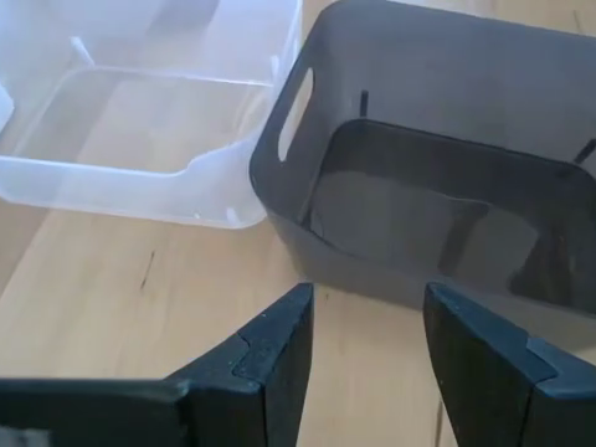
Comparing how far pixel (422, 239) and pixel (103, 37) are from the camera, the farther is pixel (103, 37).
Comparing how far pixel (448, 109) and pixel (266, 47) are from the camera, the farther is pixel (266, 47).
Comparing how far pixel (267, 394) and pixel (472, 90) are from the camera, the farther is pixel (472, 90).
The dark tray at (463, 211) sits 0.24 metres from the camera.
The real-world distance between pixel (266, 47) and the dark tray at (463, 211) is approximately 0.20 metres.
Pixel (396, 185) lies at a distance from pixel (103, 37) of about 0.25 metres.
